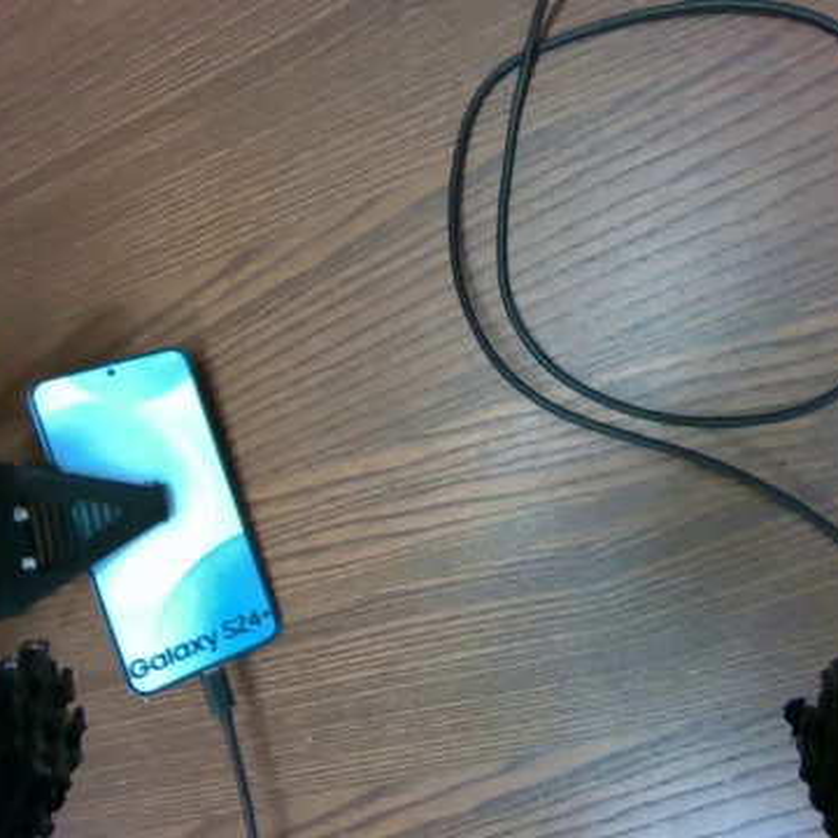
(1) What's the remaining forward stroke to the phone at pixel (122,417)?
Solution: Close to 26.8 centimetres.
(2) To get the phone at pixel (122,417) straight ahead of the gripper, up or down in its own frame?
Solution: It's down.
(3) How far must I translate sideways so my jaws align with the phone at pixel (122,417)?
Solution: 16.7 centimetres to the left or so.
